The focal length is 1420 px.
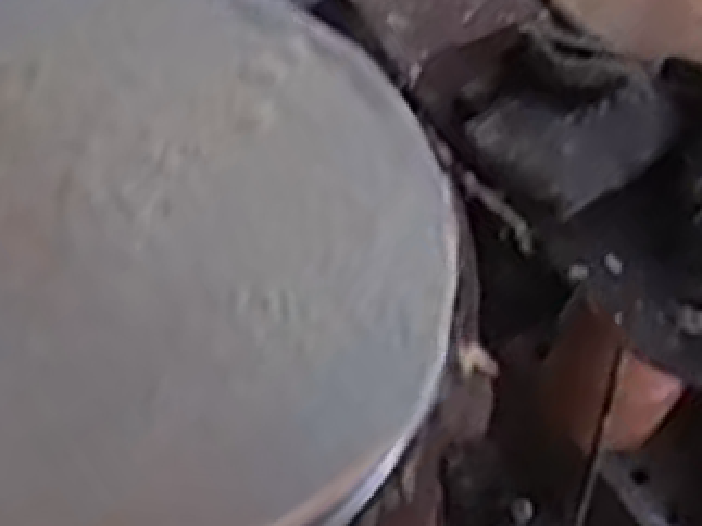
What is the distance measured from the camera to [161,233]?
0.688 meters

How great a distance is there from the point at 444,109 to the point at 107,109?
243 mm

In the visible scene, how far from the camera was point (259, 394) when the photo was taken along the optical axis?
647mm

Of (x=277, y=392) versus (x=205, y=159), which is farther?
(x=205, y=159)

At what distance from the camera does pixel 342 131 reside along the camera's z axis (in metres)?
0.726

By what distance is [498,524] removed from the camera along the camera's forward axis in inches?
45.69

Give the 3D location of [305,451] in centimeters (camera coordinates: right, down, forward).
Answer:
(-2.1, 8.1, 63.1)

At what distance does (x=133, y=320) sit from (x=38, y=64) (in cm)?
17.4

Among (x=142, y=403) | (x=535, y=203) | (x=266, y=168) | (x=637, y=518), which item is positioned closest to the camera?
(x=142, y=403)

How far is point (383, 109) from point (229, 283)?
0.433 feet

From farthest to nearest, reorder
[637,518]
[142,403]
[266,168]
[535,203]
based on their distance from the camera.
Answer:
1. [637,518]
2. [535,203]
3. [266,168]
4. [142,403]

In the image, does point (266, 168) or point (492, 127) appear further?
point (492, 127)

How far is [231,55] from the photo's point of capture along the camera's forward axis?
745 mm

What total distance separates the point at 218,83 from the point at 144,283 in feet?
0.404

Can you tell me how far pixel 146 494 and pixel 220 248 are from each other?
5.05 inches

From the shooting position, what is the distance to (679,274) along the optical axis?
32.25 inches

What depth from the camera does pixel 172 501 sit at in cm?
61.7

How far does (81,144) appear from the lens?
715mm

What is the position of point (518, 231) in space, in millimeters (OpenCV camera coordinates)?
(94, -18, 814)

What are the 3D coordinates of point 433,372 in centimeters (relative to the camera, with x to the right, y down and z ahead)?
(3.6, 4.9, 65.3)

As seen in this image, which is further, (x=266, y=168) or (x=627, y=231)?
(x=627, y=231)

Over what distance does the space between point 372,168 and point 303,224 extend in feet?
0.160

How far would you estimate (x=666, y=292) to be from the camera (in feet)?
2.708
